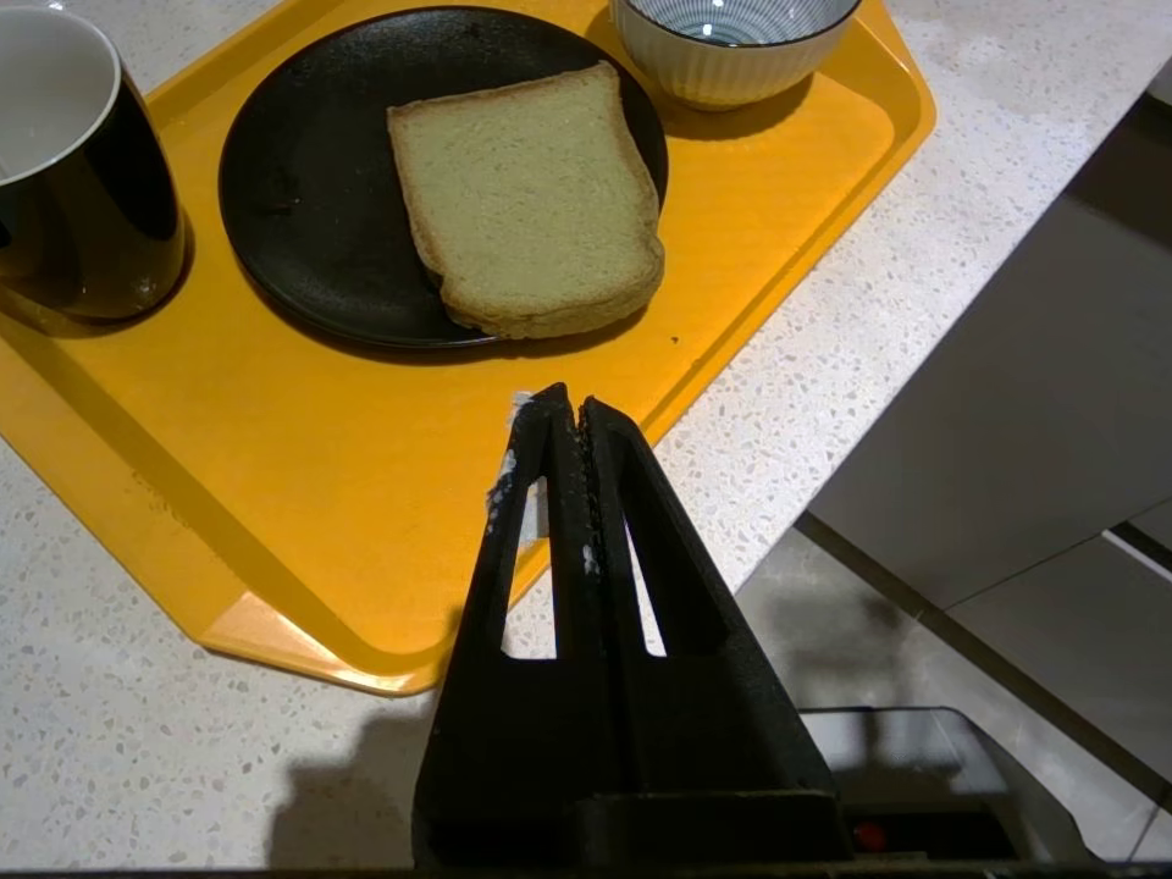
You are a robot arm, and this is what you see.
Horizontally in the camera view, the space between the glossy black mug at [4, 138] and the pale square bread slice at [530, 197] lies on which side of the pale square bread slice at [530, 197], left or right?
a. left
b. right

a. left

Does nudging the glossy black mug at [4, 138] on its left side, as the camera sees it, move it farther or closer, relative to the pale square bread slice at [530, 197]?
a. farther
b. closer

b. closer

